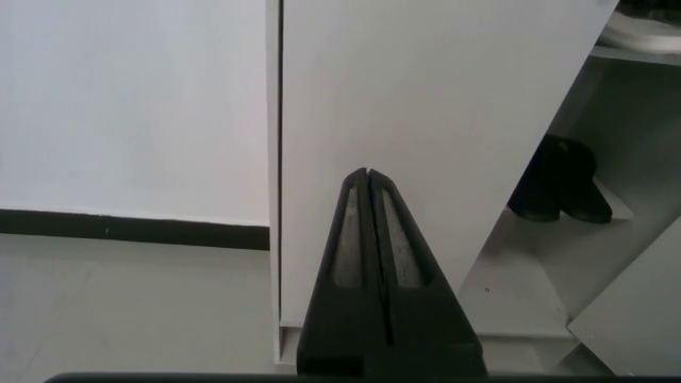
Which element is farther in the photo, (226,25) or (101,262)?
(101,262)

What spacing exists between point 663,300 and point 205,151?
0.669 meters

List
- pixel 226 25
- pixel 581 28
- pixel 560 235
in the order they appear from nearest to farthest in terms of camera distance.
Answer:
pixel 581 28, pixel 226 25, pixel 560 235

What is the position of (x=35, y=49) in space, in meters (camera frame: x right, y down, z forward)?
(-0.422, -0.205, 0.481)

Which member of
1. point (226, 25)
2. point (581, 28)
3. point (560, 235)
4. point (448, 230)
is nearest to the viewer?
point (581, 28)

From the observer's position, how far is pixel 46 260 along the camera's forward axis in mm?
658

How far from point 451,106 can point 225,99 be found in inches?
14.69

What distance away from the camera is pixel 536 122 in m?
0.288

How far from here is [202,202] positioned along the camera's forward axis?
65.5cm

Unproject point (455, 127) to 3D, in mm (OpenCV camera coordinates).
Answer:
(97, -57, 285)

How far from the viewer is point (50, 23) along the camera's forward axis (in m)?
0.461

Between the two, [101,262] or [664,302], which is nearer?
[664,302]

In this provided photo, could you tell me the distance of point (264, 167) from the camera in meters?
0.604

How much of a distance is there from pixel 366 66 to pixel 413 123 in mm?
62

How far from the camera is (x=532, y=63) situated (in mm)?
255

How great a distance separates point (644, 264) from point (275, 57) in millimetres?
495

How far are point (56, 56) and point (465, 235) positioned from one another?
59.8cm

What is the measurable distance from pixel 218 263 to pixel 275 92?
0.525m

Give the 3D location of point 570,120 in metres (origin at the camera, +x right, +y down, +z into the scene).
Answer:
(0.388, -0.125, 0.570)

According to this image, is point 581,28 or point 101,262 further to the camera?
point 101,262

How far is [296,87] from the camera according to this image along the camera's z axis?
0.829 ft

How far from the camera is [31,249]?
671 millimetres

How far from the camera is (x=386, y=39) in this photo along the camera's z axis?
0.773 ft
